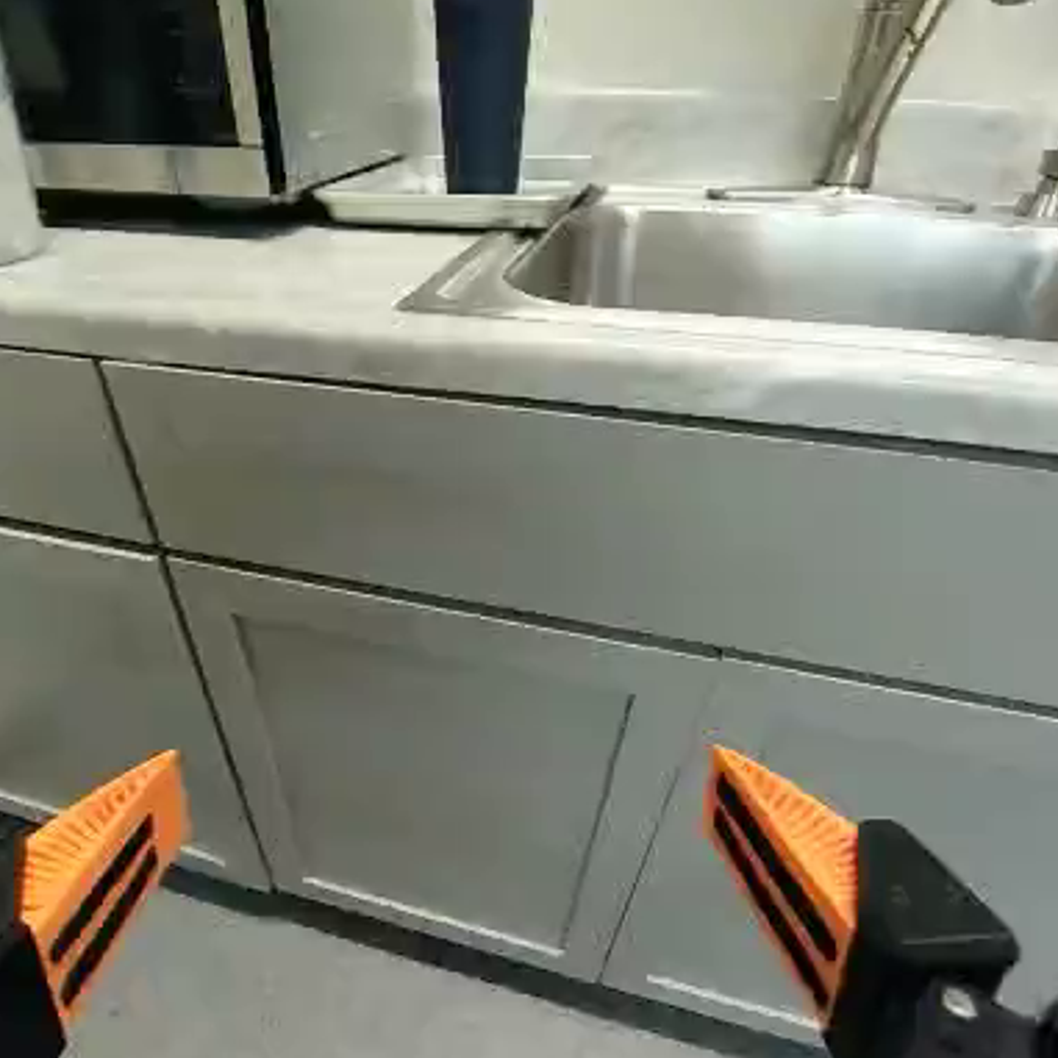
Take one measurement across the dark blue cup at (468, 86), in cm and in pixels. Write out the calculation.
Real size: about 8.0 cm
Edge pixels: (437, 86), (526, 86)
Size in pixels = 526 - 437 = 89 px
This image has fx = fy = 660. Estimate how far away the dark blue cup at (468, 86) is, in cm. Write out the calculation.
Distance = focal length * real size / size in pixels = 660 * 8.0 / 89 = 59.3 cm
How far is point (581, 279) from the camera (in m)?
0.725
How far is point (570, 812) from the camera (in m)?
0.627
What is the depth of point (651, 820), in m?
0.600
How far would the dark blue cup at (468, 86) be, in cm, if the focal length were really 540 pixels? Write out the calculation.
Distance = focal length * real size / size in pixels = 540 * 8.0 / 89 = 48.5 cm
